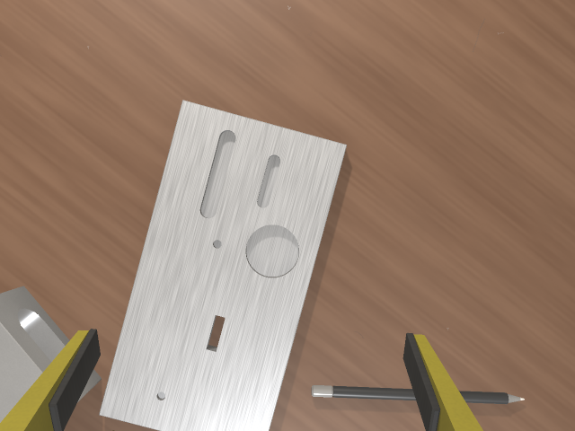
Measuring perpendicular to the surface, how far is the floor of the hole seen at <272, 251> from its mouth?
approximately 0.6 centimetres
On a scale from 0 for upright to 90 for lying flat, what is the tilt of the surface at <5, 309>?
approximately 0 deg
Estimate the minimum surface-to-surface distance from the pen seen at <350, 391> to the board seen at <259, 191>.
approximately 2.0 centimetres
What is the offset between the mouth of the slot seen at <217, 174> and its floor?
approximately 0.5 centimetres
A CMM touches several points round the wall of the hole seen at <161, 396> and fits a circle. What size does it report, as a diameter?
approximately 0.5 centimetres
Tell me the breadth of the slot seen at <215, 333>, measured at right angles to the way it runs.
approximately 0.6 centimetres
